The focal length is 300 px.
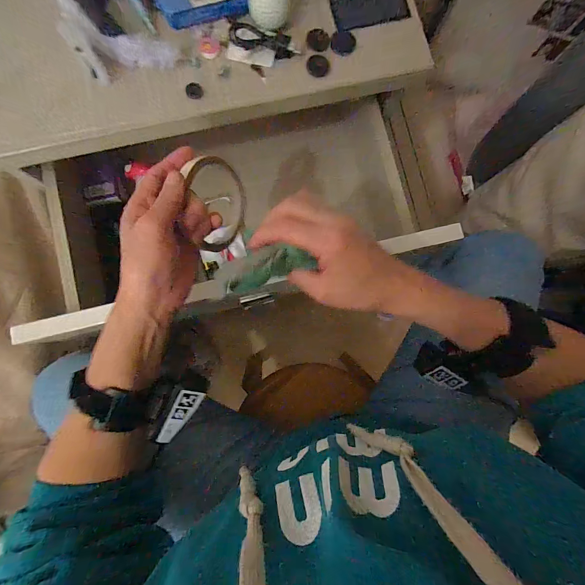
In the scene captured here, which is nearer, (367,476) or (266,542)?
(266,542)

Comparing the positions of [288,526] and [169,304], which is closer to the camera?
[288,526]

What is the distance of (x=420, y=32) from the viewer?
318 mm

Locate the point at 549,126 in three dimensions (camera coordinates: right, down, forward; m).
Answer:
(0.355, -0.229, 0.415)

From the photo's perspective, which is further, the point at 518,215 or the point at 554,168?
the point at 518,215

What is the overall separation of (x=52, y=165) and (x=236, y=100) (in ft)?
0.794

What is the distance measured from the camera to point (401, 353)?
305mm

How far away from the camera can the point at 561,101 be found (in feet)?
1.306

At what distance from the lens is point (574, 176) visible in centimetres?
39.4

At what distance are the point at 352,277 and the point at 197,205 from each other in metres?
0.147

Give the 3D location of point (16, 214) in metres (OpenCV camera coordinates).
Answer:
(-0.350, -0.099, 0.382)

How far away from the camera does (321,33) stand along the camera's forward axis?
1.054 ft

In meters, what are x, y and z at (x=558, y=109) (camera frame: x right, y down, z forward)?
(0.356, -0.245, 0.401)

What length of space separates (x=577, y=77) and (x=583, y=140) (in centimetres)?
8.2

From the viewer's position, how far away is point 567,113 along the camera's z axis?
391mm

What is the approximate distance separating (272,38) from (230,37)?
45 millimetres

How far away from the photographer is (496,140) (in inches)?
20.01

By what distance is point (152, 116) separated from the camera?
331 mm

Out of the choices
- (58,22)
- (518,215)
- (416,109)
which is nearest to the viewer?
(58,22)

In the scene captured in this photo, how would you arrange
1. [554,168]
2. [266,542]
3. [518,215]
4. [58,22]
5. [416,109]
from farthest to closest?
[416,109]
[518,215]
[554,168]
[58,22]
[266,542]

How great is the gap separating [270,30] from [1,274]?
16.40 inches

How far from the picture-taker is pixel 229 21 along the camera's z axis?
308mm

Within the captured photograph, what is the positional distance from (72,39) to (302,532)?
0.441 m
